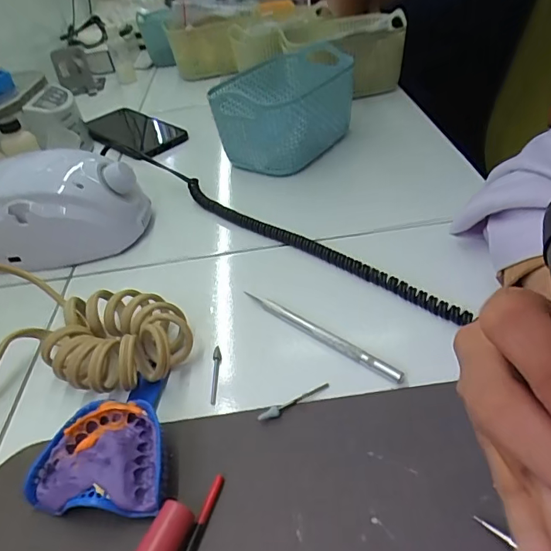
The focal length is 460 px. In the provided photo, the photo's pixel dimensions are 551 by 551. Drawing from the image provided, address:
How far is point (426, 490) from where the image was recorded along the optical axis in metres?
0.226

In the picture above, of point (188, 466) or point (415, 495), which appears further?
point (188, 466)

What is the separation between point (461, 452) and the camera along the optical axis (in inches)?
9.39

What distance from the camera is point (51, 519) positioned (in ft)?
0.774

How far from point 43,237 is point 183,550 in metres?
0.293

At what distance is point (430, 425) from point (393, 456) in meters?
0.029

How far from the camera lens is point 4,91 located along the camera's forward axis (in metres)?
0.561

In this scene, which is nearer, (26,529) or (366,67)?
(26,529)

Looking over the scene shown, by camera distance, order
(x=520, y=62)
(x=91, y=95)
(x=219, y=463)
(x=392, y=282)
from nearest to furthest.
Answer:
1. (x=219, y=463)
2. (x=392, y=282)
3. (x=91, y=95)
4. (x=520, y=62)

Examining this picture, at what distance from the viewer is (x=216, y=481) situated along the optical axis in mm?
241

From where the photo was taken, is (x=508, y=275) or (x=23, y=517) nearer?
(x=23, y=517)

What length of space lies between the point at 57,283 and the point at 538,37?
1009 mm

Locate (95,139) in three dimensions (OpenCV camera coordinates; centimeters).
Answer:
(-24.5, -18.5, 62.5)

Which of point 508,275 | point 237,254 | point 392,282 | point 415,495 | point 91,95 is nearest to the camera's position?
point 415,495

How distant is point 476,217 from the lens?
0.338 m

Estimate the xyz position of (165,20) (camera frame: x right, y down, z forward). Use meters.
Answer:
(-0.181, -0.421, 0.756)

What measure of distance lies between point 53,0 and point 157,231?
70.7 cm

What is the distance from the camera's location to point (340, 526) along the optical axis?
0.716 feet

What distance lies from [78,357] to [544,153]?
347 mm

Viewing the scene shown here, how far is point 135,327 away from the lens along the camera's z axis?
312 millimetres

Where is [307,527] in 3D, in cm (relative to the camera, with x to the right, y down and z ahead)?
(1.5, 12.1, 22.0)

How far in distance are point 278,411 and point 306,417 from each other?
16 mm

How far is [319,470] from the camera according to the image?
9.44 inches
